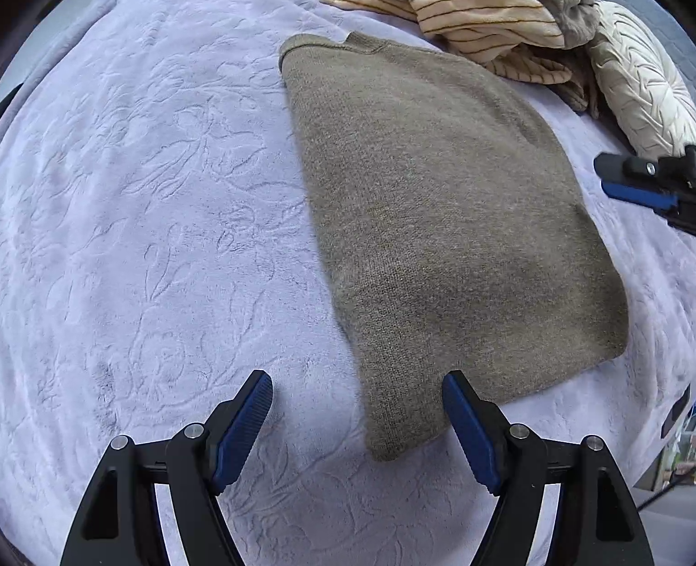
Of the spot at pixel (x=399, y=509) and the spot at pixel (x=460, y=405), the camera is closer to the spot at pixel (x=460, y=405).
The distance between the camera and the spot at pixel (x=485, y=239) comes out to 11.3 centimetres.
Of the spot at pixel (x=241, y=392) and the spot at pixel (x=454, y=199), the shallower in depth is the spot at pixel (x=241, y=392).
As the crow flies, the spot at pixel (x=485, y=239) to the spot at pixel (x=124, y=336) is 19.2 centimetres.
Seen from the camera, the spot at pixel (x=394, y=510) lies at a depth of 11.3 centimetres.
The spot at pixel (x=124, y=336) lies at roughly 11.9 centimetres from the camera.
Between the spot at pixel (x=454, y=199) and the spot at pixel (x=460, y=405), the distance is 8.5 centimetres.
